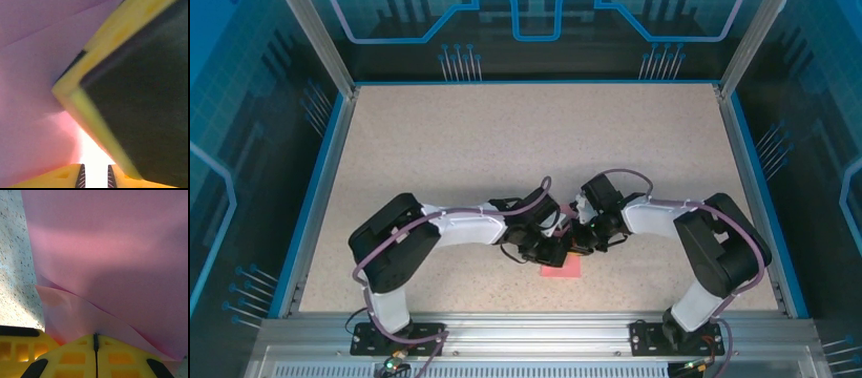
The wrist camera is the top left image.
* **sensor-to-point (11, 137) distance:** 7.9 centimeters
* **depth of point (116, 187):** 6.8 centimeters
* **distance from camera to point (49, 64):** 8.0 centimeters
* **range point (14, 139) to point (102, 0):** 6.3 centimeters
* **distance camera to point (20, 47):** 7.3 centimeters
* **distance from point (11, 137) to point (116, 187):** 4.1 centimeters
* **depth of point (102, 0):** 8.4 centimeters
